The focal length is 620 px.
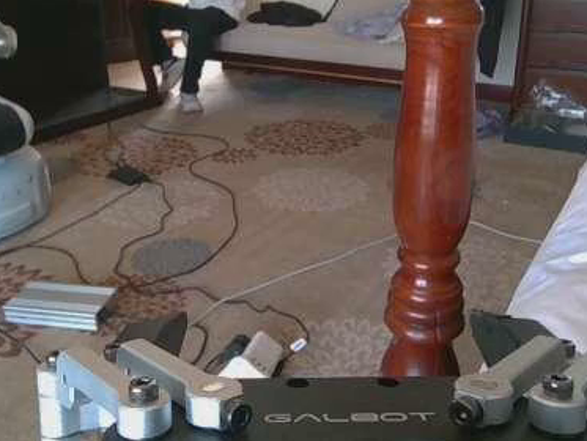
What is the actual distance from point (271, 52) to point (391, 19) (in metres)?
0.697

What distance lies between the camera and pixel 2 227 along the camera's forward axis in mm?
1963

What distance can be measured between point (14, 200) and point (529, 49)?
2431mm

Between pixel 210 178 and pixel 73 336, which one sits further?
pixel 210 178

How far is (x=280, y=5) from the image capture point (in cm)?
391.9

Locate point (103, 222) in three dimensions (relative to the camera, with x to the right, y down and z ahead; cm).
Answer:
(-64.8, 0.6, 212.4)

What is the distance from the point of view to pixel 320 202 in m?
2.276

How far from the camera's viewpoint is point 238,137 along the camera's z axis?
2.969m

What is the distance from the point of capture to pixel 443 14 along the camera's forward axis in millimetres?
645

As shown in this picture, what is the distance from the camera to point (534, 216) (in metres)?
2.157

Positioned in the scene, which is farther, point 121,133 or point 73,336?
point 121,133

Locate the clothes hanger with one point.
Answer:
(444, 96)

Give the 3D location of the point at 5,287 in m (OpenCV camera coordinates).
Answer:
(-0.801, 0.185, 1.741)

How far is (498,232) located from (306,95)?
1980mm

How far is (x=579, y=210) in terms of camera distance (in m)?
0.720

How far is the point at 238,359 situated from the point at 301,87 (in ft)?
9.500

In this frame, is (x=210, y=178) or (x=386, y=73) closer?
(x=210, y=178)

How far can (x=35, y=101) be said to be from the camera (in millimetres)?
2909
